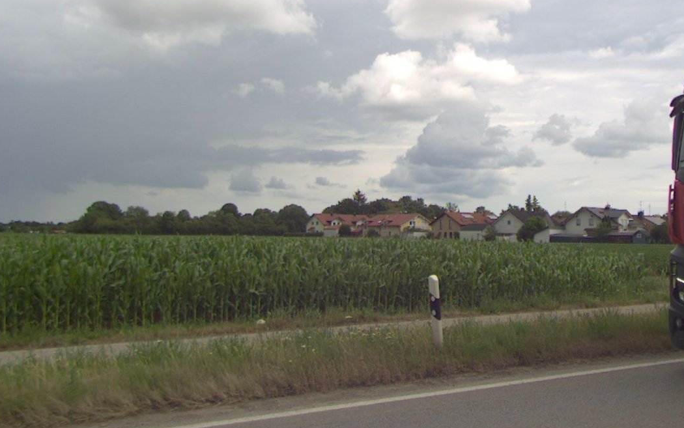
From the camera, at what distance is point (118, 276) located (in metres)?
13.0

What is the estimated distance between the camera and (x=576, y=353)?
7.70 m

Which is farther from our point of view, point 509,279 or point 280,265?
point 509,279

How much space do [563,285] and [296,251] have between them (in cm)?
751

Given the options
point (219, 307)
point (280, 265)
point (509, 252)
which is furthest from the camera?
point (509, 252)

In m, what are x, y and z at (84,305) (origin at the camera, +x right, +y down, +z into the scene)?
(-4.66, 1.62, 12.12)

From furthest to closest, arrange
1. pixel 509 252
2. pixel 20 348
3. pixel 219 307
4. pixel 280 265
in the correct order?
pixel 509 252
pixel 280 265
pixel 219 307
pixel 20 348

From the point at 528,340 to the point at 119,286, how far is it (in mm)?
7816

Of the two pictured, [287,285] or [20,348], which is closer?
[20,348]

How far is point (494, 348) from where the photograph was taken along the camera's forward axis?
7.40m

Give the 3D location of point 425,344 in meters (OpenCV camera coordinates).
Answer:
(0.96, 1.44, 7.32)

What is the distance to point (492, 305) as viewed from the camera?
1440 cm

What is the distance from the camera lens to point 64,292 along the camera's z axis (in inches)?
469

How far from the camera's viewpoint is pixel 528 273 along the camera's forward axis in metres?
17.6

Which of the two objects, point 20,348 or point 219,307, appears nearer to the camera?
point 20,348

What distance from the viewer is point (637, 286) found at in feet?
57.6

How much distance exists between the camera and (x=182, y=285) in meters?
12.8

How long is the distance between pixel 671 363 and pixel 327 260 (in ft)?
26.8

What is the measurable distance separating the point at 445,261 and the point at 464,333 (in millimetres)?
8480

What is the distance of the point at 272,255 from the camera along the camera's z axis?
14424 mm

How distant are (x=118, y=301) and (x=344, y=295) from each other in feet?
15.1

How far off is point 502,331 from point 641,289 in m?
11.0

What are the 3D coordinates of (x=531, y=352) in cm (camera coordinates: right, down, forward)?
(227, 158, 747)
